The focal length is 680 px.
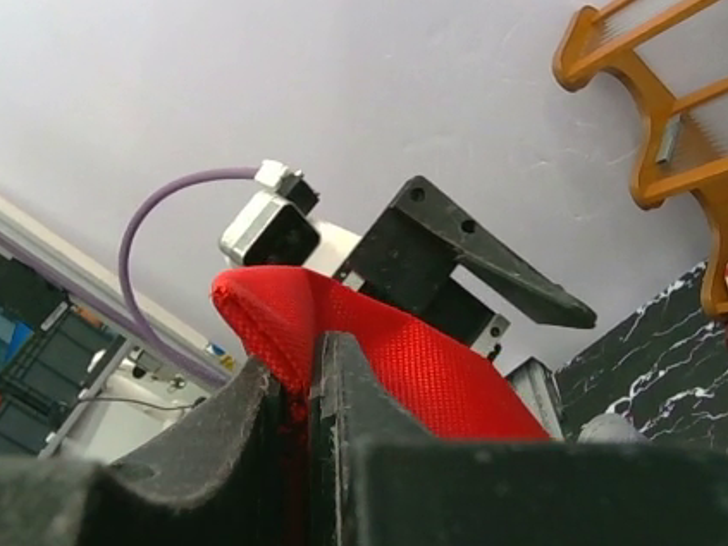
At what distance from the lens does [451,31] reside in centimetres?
70.4

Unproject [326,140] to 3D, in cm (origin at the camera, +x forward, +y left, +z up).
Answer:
(76.8, 4.3, 15.1)

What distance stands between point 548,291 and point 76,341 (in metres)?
2.85

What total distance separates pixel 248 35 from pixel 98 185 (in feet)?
0.86

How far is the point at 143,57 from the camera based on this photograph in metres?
0.73

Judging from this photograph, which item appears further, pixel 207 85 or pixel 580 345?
pixel 580 345

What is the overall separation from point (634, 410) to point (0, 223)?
75.4cm

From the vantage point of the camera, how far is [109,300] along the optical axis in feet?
2.75

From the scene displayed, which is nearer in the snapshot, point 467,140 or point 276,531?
point 276,531

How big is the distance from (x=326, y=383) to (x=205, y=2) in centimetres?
68.1

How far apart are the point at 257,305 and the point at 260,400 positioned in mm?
33

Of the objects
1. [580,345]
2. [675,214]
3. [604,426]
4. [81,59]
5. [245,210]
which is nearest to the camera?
[245,210]

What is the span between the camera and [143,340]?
852mm

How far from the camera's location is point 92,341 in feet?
9.43

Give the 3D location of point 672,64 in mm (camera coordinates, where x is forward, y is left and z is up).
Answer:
(703, -319, 216)

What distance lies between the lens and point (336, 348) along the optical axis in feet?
0.41

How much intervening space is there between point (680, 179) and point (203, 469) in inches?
25.56

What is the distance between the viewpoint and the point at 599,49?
614 millimetres

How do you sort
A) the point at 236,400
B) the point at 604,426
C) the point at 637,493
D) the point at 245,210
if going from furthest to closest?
the point at 604,426 → the point at 245,210 → the point at 236,400 → the point at 637,493

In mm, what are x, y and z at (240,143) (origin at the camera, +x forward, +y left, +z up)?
(775, 143, 149)

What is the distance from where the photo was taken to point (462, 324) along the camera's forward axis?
37.9 cm

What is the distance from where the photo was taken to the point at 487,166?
77.6 cm

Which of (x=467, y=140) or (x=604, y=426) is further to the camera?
(x=467, y=140)
